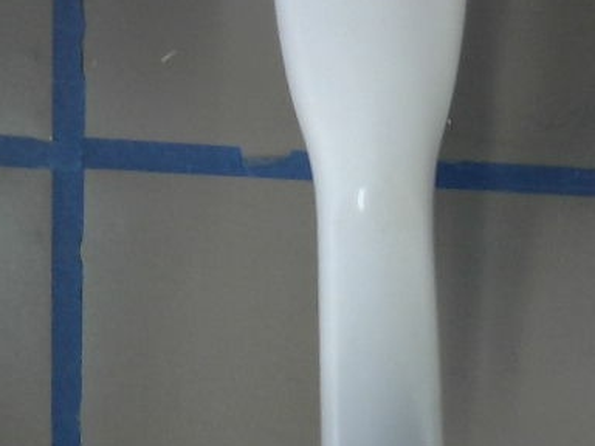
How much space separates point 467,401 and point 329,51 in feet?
0.544

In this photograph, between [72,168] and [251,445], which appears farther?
[251,445]

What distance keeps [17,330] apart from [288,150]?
4.28 inches

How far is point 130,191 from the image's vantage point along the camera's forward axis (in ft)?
0.780

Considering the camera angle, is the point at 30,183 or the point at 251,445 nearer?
the point at 30,183

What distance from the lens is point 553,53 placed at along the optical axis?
24.2cm

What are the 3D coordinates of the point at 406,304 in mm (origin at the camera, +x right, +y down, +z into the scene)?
(21, 16, 139)

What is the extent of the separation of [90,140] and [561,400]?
194 mm

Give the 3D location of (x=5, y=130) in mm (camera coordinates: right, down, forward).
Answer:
(-92, -29, 231)

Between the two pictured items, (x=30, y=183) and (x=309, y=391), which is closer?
(x=30, y=183)

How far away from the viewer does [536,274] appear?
256mm

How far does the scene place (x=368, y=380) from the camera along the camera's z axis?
136mm

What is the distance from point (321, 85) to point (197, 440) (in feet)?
0.518

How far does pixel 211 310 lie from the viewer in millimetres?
248

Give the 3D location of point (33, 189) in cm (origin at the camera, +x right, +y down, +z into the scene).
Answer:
(-8.5, -1.1, 23.5)

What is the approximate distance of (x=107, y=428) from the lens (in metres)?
0.252

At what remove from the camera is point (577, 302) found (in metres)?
0.259

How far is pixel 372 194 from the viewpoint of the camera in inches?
5.61

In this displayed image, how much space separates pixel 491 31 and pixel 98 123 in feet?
0.434

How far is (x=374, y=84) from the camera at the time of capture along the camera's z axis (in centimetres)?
14.3
